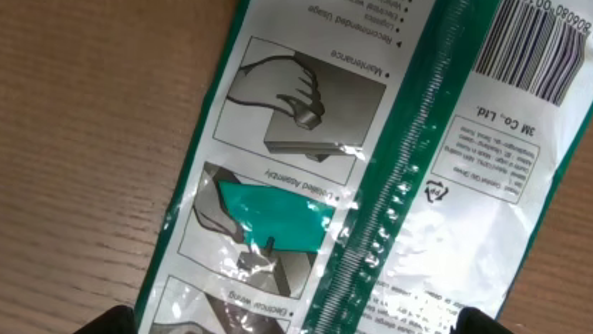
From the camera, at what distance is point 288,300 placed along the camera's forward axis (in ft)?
0.574

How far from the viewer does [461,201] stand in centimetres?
16.7

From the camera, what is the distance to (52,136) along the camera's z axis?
17.7 cm

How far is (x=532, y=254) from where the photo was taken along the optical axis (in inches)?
7.40

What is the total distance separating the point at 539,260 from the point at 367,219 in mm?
78

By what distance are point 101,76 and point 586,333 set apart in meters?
0.222

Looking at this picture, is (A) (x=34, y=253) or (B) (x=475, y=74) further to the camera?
(A) (x=34, y=253)

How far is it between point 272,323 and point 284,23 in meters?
0.110

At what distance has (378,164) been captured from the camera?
0.166 meters

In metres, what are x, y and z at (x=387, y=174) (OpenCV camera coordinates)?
(0.032, 0.003, 0.166)

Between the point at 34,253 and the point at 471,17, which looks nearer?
the point at 471,17

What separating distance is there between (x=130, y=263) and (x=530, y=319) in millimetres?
166

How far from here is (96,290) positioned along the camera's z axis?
0.612 ft

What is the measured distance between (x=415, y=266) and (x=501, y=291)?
3.4 cm

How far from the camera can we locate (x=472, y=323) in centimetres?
8.6

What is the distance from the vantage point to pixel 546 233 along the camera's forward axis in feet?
0.612

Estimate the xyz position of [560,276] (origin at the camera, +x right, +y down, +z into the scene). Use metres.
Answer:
(0.108, 0.045, 0.189)

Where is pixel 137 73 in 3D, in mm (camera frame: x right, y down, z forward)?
(-60, -35, 175)

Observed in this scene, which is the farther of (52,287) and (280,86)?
(52,287)

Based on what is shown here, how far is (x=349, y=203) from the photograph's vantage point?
0.554 ft

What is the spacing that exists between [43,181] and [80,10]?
0.067 metres
